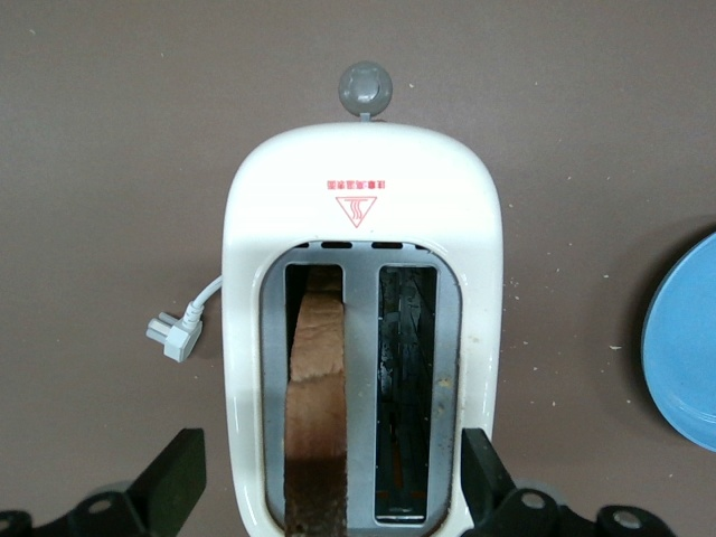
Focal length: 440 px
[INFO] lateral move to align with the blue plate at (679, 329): 10 inches right
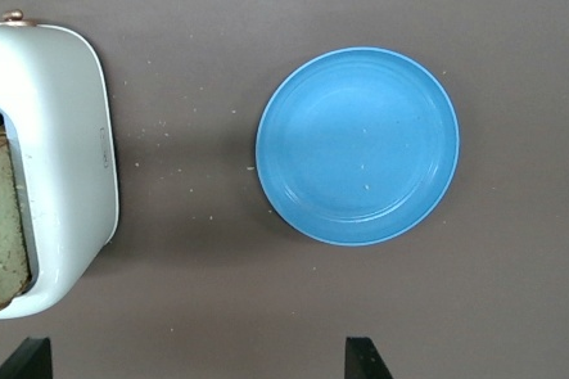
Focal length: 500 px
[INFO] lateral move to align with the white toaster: 5 inches left
